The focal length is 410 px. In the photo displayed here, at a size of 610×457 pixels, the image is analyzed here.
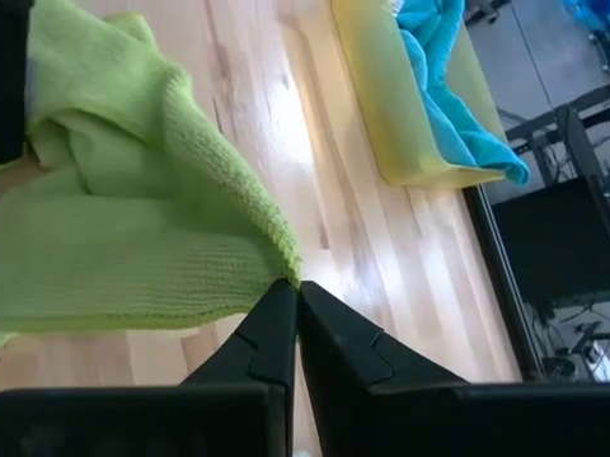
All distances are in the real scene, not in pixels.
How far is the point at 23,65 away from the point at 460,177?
0.401 metres

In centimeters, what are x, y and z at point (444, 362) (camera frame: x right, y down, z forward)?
(13.0, 12.6, 40.3)

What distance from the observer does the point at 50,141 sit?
0.564 feet

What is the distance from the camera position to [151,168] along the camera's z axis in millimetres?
168

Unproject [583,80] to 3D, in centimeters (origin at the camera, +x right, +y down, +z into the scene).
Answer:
(279.8, -149.5, 440.8)

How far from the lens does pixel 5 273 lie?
133 millimetres

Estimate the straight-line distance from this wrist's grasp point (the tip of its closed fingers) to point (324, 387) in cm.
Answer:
3.2

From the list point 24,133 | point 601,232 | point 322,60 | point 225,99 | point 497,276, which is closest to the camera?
point 24,133

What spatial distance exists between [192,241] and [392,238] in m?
0.309

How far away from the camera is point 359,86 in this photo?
0.451 metres

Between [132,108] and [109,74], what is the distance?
0.018 m

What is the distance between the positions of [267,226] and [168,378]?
146 mm

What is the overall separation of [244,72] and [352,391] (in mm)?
320

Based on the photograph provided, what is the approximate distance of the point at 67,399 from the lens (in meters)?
0.033

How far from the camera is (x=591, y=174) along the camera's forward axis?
234.9cm

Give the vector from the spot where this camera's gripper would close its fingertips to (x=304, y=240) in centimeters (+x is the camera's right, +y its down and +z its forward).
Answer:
(-0.1, -0.8, 21.6)

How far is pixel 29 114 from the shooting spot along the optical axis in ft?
0.519

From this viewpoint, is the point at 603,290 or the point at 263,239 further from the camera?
the point at 603,290

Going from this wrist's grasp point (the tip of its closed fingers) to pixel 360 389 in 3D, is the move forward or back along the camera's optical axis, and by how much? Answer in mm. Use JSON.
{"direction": "back", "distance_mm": 49}

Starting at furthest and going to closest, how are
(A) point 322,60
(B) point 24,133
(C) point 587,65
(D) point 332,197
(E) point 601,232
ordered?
(C) point 587,65 > (E) point 601,232 > (A) point 322,60 > (D) point 332,197 > (B) point 24,133

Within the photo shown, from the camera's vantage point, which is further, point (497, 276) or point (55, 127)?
point (497, 276)

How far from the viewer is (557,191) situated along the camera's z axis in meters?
2.334

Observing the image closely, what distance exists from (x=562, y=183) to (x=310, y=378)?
2.630m

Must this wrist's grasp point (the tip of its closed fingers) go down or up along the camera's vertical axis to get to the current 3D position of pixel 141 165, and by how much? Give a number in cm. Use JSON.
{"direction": "up", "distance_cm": 4.4}

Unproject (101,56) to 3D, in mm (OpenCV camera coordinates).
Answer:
(-87, -74, 168)

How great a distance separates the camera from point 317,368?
0.279ft

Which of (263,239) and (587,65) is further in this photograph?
(587,65)
